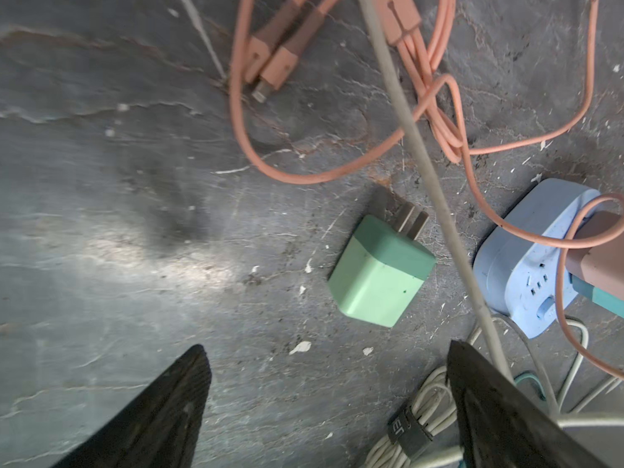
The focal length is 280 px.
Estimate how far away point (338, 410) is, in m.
0.20
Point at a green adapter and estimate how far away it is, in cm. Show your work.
Location: (385, 266)
Edges: (348, 242), (422, 284)
Span in pixels = sqrt((422 - 348)^2 + (284 - 242)^2) = 85 px
Actual span: about 4.5 cm
Depth = focal length * actual span / span in pixels = 280 * 4.5 / 85 = 14.8 cm
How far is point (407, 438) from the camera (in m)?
0.22
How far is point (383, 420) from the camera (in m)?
0.23
